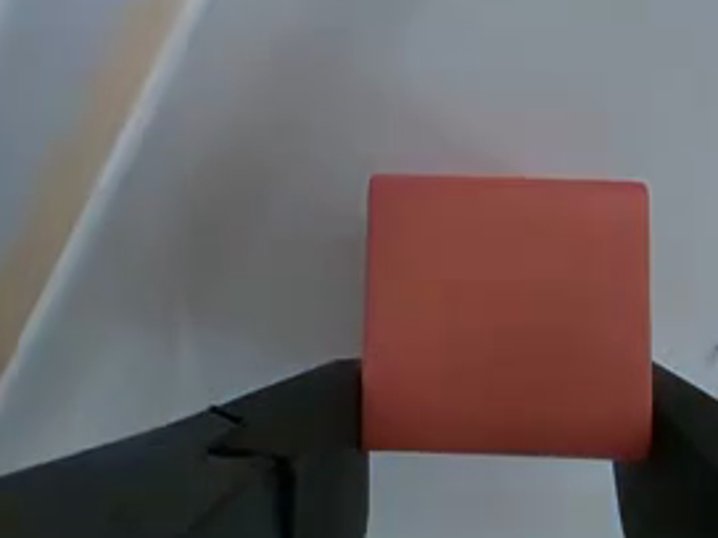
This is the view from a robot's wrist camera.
What's the distance from my viewpoint to the orange block near (505, 312)? No need to be exact. Answer: 81 millimetres
Which of point (104, 357) and point (281, 486) is at the greater distance from the camera? Answer: point (104, 357)
need distance the orange block near (505, 312) to point (104, 357)
No need to be exact. Answer: 69 millimetres
